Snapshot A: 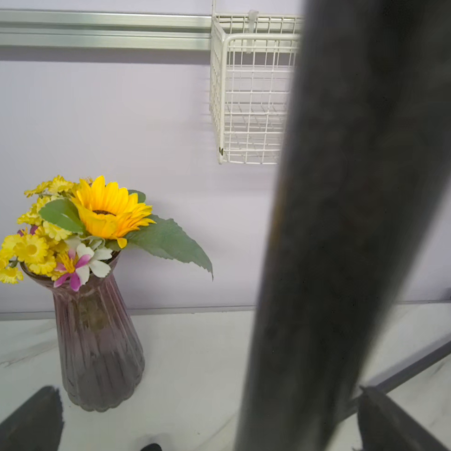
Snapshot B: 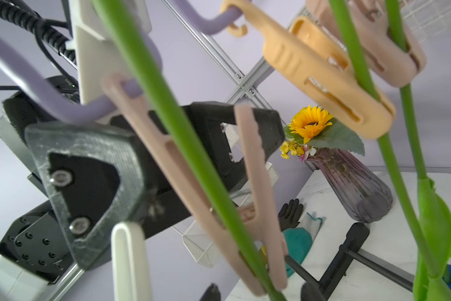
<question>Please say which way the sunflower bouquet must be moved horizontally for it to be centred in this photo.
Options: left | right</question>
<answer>left</answer>
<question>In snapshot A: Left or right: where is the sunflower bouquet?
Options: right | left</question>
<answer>left</answer>
